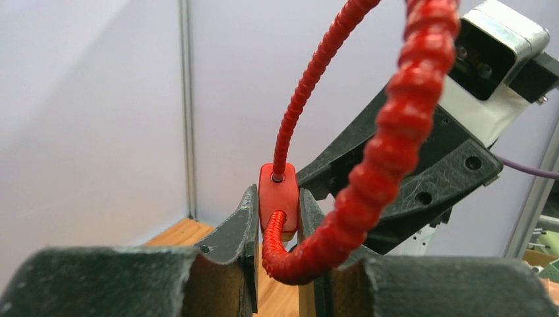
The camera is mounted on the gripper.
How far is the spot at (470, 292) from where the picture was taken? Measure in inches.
1.3 inches.
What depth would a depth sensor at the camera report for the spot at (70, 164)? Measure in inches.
27.3 inches.
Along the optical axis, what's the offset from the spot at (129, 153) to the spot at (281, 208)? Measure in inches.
-28.0 inches.
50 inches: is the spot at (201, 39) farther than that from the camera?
Nope.
